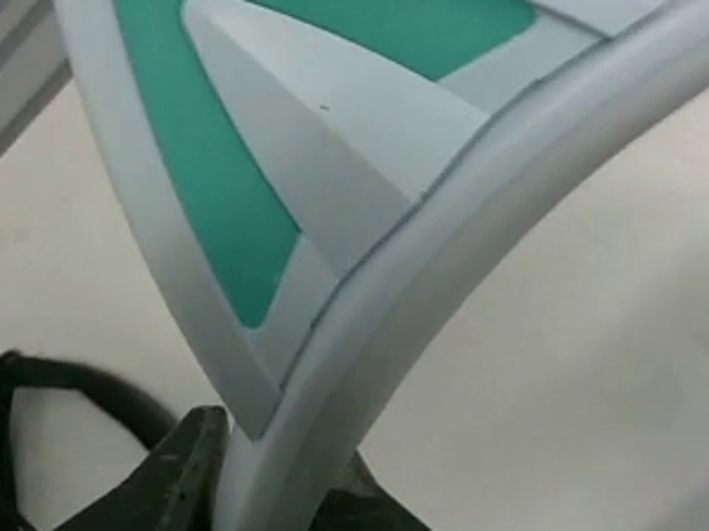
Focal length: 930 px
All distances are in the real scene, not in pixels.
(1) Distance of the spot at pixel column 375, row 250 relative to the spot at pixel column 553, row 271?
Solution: It comes to 24.7 cm.
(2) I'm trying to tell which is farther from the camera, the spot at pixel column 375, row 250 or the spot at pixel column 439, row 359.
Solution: the spot at pixel column 439, row 359
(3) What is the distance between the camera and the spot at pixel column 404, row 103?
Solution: Its depth is about 8.8 cm.
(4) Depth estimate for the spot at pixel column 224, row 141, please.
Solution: Estimated at 8.9 cm.
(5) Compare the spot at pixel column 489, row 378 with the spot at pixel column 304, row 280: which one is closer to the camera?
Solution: The spot at pixel column 304, row 280 sits closer.
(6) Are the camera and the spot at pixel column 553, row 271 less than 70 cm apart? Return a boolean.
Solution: true
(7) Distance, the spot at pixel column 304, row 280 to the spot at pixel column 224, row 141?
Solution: Straight line: 1.6 cm.
